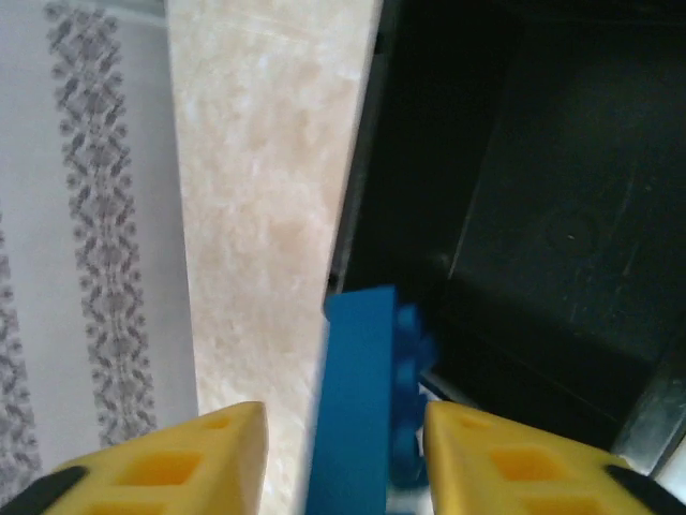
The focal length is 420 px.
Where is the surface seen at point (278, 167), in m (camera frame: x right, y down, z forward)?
(-0.052, -0.075, 0.335)

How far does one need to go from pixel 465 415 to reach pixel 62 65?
0.562 meters

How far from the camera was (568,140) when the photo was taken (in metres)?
0.171

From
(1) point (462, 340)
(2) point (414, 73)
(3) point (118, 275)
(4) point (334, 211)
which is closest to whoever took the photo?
(2) point (414, 73)

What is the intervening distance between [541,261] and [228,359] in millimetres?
358

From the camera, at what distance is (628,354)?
6.46 inches

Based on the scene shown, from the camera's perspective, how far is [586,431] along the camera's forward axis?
0.552 ft

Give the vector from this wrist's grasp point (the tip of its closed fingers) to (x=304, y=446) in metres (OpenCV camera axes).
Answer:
(-0.034, 0.124, 0.268)

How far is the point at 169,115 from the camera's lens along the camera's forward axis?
54.2 cm

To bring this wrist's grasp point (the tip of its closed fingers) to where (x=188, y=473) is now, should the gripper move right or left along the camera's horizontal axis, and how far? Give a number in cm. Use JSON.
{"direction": "left", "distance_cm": 2.7}

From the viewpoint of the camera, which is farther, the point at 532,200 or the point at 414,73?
the point at 532,200

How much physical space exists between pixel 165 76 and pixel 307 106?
33.4 cm

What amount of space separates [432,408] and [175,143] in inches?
21.83

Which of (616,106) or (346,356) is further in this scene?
(616,106)

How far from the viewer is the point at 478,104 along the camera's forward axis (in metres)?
0.180

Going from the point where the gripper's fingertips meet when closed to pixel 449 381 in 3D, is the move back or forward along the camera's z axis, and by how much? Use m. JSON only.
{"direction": "forward", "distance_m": 0.090}

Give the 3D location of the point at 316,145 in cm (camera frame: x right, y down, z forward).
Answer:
(-1.9, -8.2, 29.5)

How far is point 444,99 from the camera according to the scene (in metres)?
0.165

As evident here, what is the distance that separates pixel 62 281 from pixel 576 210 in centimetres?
53.1

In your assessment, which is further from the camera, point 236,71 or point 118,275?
point 118,275

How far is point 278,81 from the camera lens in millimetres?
319

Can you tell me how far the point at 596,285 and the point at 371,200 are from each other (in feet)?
0.323

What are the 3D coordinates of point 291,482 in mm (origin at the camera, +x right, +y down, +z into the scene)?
(-48, 204, 388)

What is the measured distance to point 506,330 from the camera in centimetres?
20.4

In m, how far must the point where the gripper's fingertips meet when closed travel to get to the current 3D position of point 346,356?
0.017

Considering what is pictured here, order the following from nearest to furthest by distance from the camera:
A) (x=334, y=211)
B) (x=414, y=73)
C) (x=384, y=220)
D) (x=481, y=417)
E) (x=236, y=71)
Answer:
1. (x=481, y=417)
2. (x=414, y=73)
3. (x=384, y=220)
4. (x=334, y=211)
5. (x=236, y=71)

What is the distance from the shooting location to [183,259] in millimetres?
578
